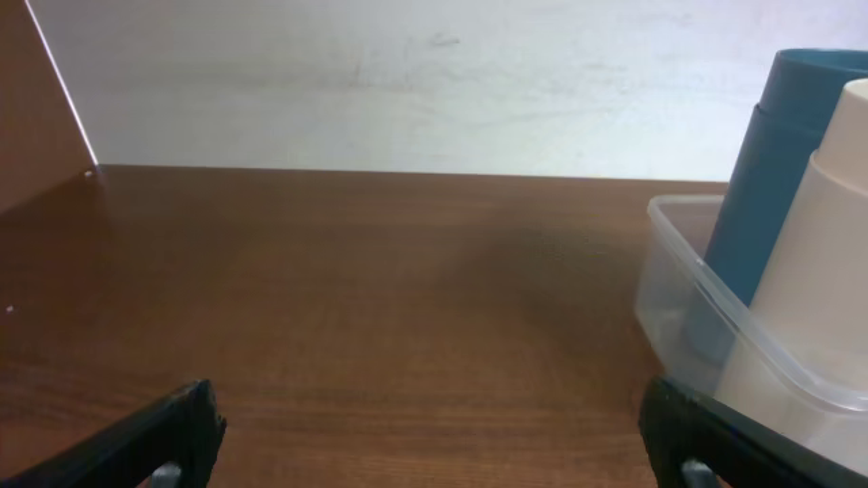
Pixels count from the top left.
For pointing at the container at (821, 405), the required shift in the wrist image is down.
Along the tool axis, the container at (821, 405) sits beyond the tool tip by 7.2 cm.
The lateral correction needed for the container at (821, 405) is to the right.
